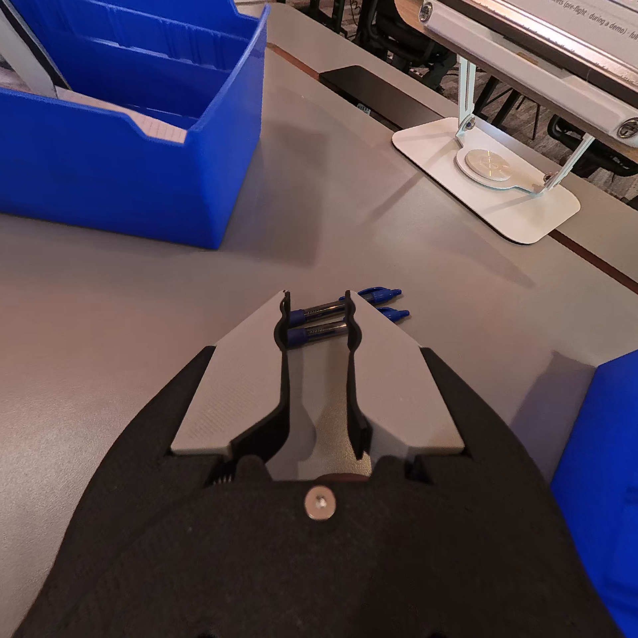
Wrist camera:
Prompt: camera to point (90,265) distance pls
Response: 8.0 inches

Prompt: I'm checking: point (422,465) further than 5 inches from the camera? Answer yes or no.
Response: no

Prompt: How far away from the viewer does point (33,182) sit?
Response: 7.0 inches

